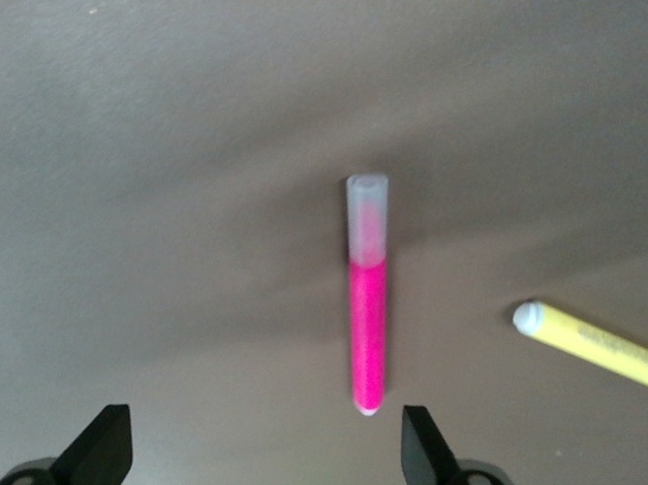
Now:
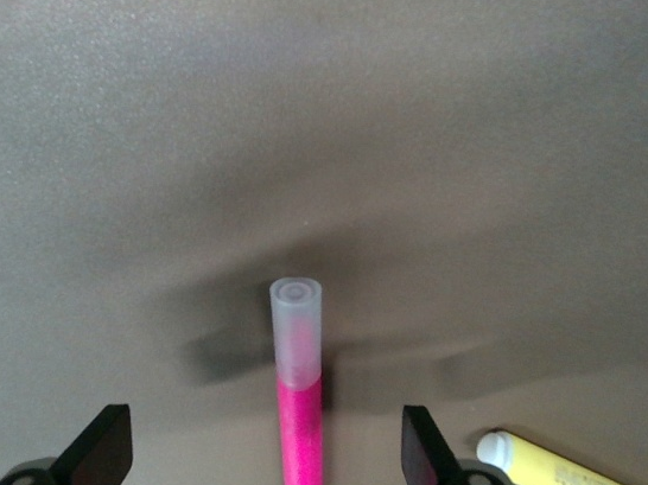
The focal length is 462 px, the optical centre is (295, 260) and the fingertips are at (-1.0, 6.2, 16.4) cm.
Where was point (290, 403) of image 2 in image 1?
[360, 281]
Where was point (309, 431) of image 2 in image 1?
[375, 307]
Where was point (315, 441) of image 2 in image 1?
[380, 317]
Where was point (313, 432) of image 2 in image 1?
[379, 308]
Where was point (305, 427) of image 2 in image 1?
[372, 303]
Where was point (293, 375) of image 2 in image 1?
[363, 255]
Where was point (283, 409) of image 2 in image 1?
[354, 288]
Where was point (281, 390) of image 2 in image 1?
[353, 271]
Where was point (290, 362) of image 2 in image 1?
[360, 243]
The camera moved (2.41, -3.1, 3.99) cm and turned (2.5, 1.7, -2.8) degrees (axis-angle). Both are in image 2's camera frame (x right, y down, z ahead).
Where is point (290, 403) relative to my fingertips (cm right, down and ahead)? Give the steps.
Same point in image 1: (360, 281)
Lens distortion: small
With the camera's turn undone = (360, 281) rotated by (-2.5, -1.7, 2.8) degrees = (345, 304)
Disparity in y = 304 - 403 = -99 px
Pixels from centre = 304 - 260 = 44 px
Depth = (focal length × move down - pixels from centre × move ahead) / disparity = (462 × (-3.1) - 44 × 3.99) / (-99) = (-1432.2 - 175.56) / (-99) = -1607.76 / (-99) = 16.2 cm
Right of the camera = (x - centre x) × depth / focal length = (290 - 295) × 16.2 / 462 = -0.2 cm
Down from the camera = (y - centre y) × depth / focal length = (403 - 260) × 16.2 / 462 = 5.0 cm
From the fingertips = (right, down, depth) - fingertips = (-0.2, 5.0, 16.2) - (-1.0, 6.2, 16.4) = (0.8, -1.2, -0.2) cm
Between the fingers? maybe
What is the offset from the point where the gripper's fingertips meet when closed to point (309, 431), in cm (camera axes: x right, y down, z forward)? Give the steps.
Same point in image 1: (375, 307)
Lens distortion: small
With the camera's turn undone = (375, 307) rotated by (-2.5, -1.7, 2.8) degrees = (358, 331)
Disparity in y = 331 - 431 = -100 px
Pixels from centre = 331 - 260 = 71 px
Depth = (focal length × move down - pixels from centre × move ahead) / disparity = (462 × (-3.1) - 71 × 3.99) / (-100) = (-1432.2 - 283.29) / (-100) = -1715.49 / (-100) = 17.2 cm
Right of the camera = (x - centre x) × depth / focal length = (309 - 295) × 17.2 / 462 = 0.5 cm
Down from the camera = (y - centre y) × depth / focal length = (431 - 260) × 17.2 / 462 = 6.4 cm
From the fingertips = (right, down, depth) - fingertips = (0.5, 6.4, 17.2) - (-1.0, 6.2, 16.4) = (1.5, 0.2, 0.8) cm
Between the fingers? maybe
